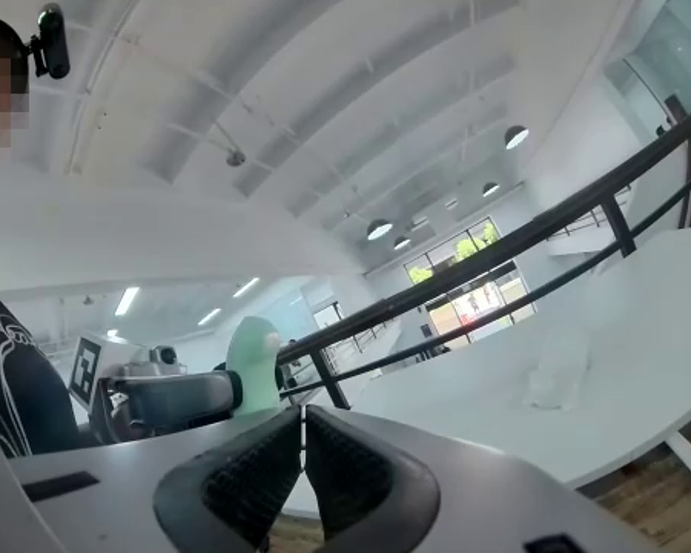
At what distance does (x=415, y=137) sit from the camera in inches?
189.54

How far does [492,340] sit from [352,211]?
5.963 m

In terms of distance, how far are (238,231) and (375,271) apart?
527.7cm

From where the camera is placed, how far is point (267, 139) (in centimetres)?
332.5

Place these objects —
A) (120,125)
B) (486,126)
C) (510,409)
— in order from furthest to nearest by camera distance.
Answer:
(486,126), (120,125), (510,409)

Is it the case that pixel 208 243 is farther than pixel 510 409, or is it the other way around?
pixel 208 243

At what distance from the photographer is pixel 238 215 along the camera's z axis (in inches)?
148.46

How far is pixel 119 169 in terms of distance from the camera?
1.955 meters

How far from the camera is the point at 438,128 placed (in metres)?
4.748

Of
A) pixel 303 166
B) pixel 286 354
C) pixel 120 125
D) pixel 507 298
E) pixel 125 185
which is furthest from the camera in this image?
pixel 507 298

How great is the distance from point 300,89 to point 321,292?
189.99 inches

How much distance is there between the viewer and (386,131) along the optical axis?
4.485 meters

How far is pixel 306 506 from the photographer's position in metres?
0.305

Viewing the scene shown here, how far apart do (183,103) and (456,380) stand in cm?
344.0

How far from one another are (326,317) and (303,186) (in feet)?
11.593

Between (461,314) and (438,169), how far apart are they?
15.462 feet

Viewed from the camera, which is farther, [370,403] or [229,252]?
[229,252]

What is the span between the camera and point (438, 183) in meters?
6.840

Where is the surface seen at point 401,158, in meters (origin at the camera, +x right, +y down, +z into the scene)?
(1.379, -2.787, 5.319)

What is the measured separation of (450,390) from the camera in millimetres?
547

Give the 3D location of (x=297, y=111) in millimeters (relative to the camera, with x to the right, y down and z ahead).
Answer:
(-654, -2559, 3160)

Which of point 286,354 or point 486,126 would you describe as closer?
point 286,354

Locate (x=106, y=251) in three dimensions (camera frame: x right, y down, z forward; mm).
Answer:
(-2448, -336, 1665)
